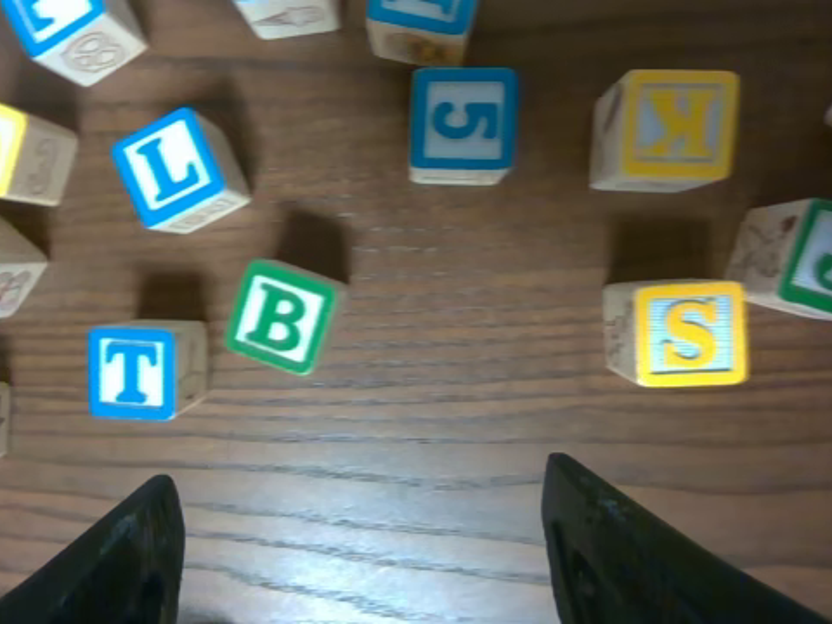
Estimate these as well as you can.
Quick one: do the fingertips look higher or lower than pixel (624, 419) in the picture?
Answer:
The fingertips are lower in the picture.
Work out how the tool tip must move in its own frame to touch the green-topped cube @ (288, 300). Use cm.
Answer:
The end effector reaches the green-topped cube @ (288, 300) with its fingertips after moving 1.9cm left, 0.0cm up and 9.0cm forward.
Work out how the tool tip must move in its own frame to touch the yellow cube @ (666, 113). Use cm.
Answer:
The end effector reaches the yellow cube @ (666, 113) with its fingertips after moving 9.1cm right, 5.6cm up and 9.7cm forward.
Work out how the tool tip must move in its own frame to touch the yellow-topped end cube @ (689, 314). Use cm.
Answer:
The end effector reaches the yellow-topped end cube @ (689, 314) with its fingertips after moving 9.9cm right, 0.2cm up and 7.6cm forward.
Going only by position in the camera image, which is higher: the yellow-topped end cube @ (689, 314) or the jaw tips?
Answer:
In the camera image, the yellow-topped end cube @ (689, 314) appears higher than the jaw tips.
